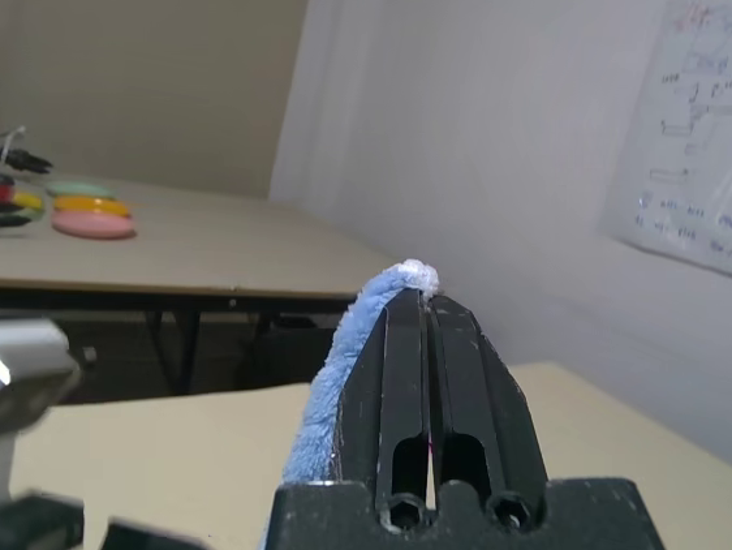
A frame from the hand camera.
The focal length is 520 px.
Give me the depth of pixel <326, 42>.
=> 206 cm
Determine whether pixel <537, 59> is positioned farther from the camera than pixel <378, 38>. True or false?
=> false
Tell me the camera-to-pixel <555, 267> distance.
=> 129 cm
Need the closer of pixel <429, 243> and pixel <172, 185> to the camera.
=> pixel <429, 243>
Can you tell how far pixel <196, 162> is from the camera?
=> 202 cm
